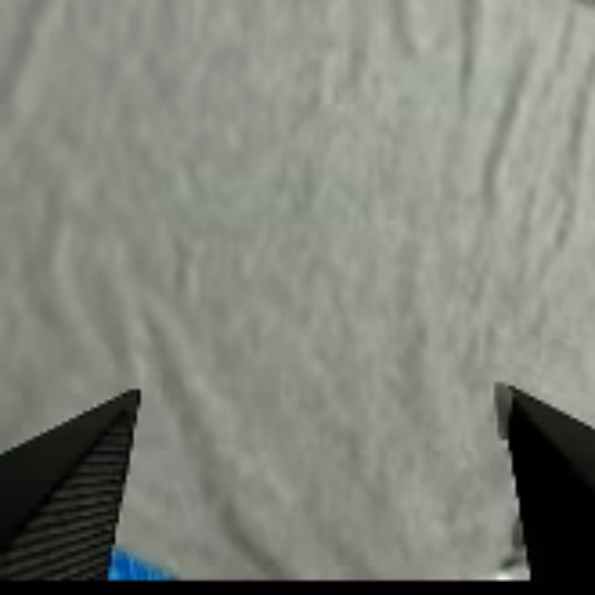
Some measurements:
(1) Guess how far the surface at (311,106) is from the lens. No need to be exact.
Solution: About 348 millimeters.
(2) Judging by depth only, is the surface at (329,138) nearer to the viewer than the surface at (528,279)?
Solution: Yes.
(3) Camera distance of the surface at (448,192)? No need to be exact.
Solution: About 393 millimeters.
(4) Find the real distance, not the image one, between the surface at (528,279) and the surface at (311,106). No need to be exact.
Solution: About 149 millimeters.
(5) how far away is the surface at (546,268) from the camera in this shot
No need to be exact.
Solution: About 428 millimeters.
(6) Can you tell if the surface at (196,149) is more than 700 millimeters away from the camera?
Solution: No.
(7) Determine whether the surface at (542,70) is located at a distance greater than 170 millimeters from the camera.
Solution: Yes.
